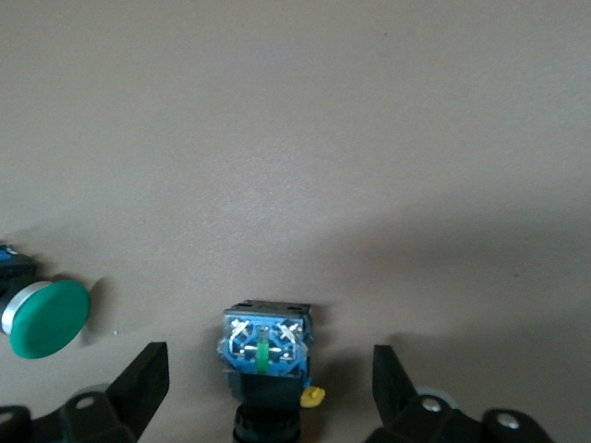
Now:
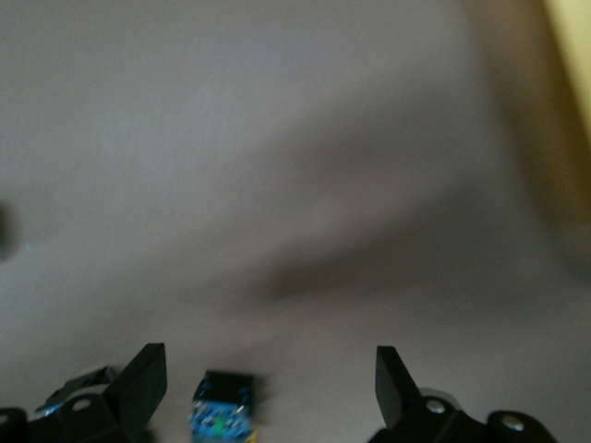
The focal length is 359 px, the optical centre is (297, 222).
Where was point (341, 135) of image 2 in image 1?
[523, 256]
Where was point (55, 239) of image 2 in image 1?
[152, 324]
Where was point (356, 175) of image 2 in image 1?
[540, 310]
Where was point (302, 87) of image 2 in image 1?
[480, 194]
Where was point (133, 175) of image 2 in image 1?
[258, 266]
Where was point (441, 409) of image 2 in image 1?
on the gripper
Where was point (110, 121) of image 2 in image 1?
[247, 203]
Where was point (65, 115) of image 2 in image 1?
[200, 191]
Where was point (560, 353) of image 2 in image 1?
out of view
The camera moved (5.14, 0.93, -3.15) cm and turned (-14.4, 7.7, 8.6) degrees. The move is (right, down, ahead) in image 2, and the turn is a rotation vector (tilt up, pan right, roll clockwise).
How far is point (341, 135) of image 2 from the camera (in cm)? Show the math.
In image 1: (523, 256)
Lens distortion: small
Without the rotation = (523, 256) rotated by (14.4, -7.7, -8.6) degrees = (460, 137)
Shift in x = 460 − 341 = 119 px
Pixels from centre = 460 − 297 = 163 px
Depth = (focal length × move right − pixels from centre × move ahead) ÷ shift = (359 × 5.14 − 163 × (-3.15)) ÷ 119 = (1845.26 − (-513.45)) ÷ 119 = 2358.71 ÷ 119 = 19.8 cm
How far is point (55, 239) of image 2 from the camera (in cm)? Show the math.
In image 1: (152, 324)
Lens distortion: small
Without the rotation = (152, 324) rotated by (14.4, -7.7, -8.6) degrees = (112, 259)
Shift in x = 112 − 55 = 57 px
Pixels from centre = 112 − 297 = -185 px
Depth = (focal length × move right − pixels from centre × move ahead) ÷ shift = (359 × 5.14 − (-185) × (-3.15)) ÷ 57 = (1845.26 − 582.75) ÷ 57 = 1262.51 ÷ 57 = 22.1 cm
